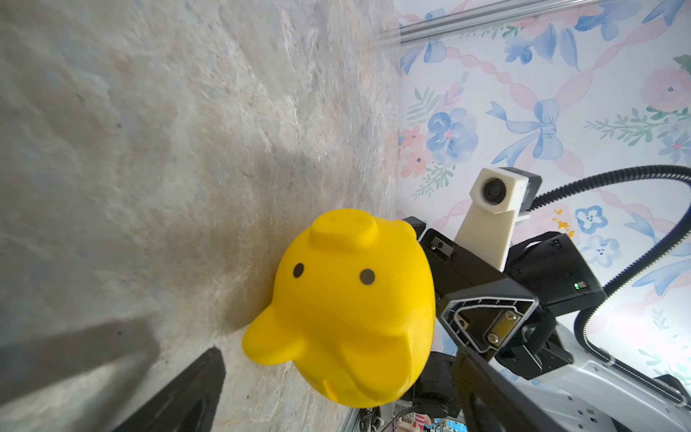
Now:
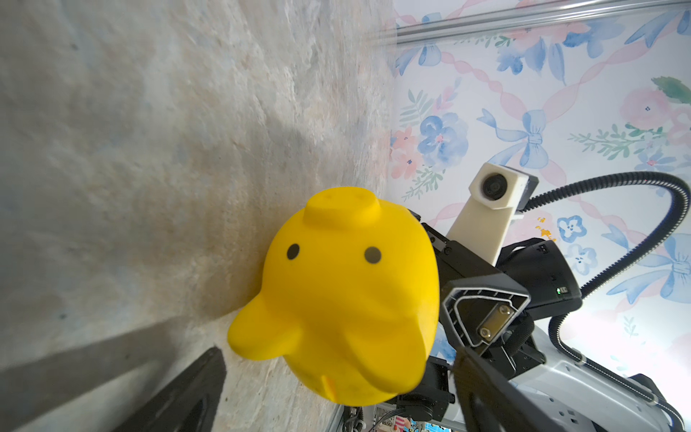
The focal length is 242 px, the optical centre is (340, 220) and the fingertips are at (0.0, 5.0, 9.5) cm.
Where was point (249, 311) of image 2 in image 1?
[260, 323]
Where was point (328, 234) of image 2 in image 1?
[329, 256]
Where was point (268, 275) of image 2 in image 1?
[277, 290]
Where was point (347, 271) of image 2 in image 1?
[344, 291]
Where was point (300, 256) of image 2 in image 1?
[304, 275]
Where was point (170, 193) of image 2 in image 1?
[194, 225]
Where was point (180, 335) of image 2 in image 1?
[207, 343]
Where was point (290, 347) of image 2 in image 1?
[297, 354]
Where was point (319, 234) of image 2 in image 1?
[321, 255]
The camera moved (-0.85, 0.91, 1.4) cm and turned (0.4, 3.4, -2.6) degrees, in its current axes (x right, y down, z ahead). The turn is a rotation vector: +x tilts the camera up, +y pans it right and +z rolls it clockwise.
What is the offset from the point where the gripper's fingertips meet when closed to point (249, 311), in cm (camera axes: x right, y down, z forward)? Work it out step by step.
Match in image 1: (260, 323)
Lens distortion: small, but non-square pixels can throw off triangulation
Estimated depth: about 10.4 cm
Right of the camera: about -3.9 cm
Down from the camera: about 3.7 cm
From the fingertips = (right, down, depth) - fingertips = (-3.9, 3.7, 10.4) - (0.0, 5.0, 9.5) = (-3.9, -1.3, 0.9) cm
Between the fingers? maybe
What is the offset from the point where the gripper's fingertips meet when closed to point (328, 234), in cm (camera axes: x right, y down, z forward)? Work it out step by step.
Match in image 1: (329, 256)
Lens distortion: small, but non-square pixels can throw off triangulation
Estimated depth: about 10.6 cm
Right of the camera = (x - centre x) * depth / focal length = (328 - 340) * 10.6 / 242 = -0.5 cm
Down from the camera = (y - centre y) * depth / focal length = (234 - 220) * 10.6 / 242 = 0.6 cm
From the fingertips = (right, down, depth) - fingertips = (-0.5, 0.6, 10.6) - (0.0, 5.0, 9.5) = (-0.5, -4.4, 1.1) cm
Between the fingers? no
